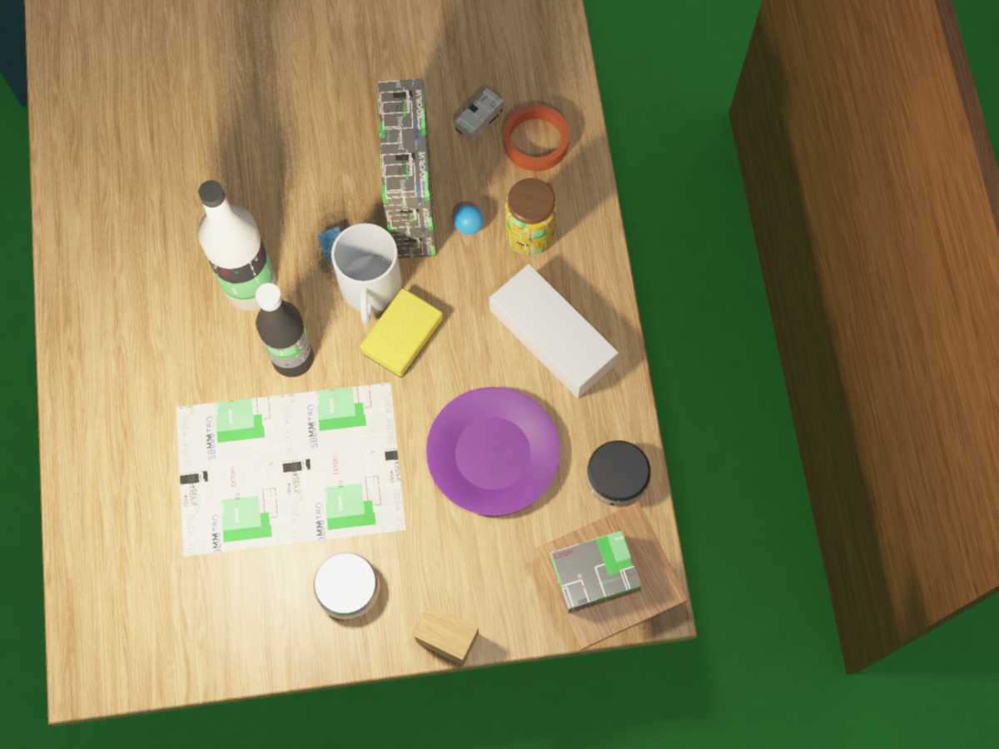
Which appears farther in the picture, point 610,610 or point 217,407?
point 217,407

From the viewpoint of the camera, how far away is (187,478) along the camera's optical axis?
6.479 ft

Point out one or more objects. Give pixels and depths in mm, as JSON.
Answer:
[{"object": "can", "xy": [345, 585], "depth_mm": 1892}]

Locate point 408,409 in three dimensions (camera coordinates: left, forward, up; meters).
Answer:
(0.126, 2.007, -0.048)

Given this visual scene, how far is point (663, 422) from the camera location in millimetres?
2697

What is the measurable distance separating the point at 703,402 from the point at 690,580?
0.34 m

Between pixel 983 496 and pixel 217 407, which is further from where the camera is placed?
pixel 217 407

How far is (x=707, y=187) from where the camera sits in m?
2.85

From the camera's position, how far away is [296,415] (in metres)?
2.00

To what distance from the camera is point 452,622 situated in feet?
6.09

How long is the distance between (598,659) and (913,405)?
2.687ft

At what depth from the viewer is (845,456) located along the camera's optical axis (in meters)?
2.38

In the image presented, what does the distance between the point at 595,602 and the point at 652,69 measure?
1473 millimetres

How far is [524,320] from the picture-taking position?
2.00 m

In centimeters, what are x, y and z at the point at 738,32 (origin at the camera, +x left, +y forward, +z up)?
(-48.8, 297.0, 69.9)

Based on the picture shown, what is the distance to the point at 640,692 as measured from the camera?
2.54m

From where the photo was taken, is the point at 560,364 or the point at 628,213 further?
the point at 628,213

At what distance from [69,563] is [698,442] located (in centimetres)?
120.7
